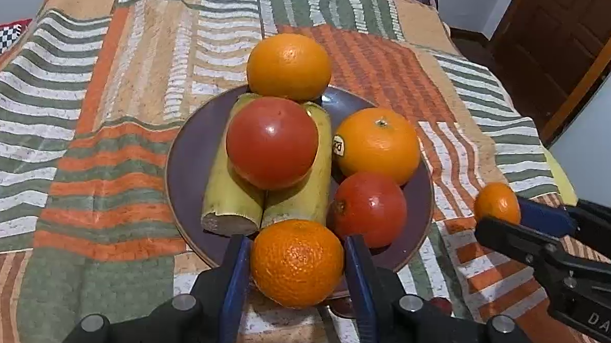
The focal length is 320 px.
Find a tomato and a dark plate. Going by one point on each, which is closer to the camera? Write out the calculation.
Tomato: at (271, 141), depth: about 15.0 cm
Dark plate: at (191, 155), depth: about 21.3 cm
Comparison: 15.0 < 21.3
Answer: tomato
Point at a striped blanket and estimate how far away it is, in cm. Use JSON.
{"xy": [38, 220], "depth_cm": 16.0}
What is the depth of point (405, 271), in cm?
19.0
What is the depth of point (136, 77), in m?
0.256
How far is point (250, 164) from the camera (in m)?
0.153
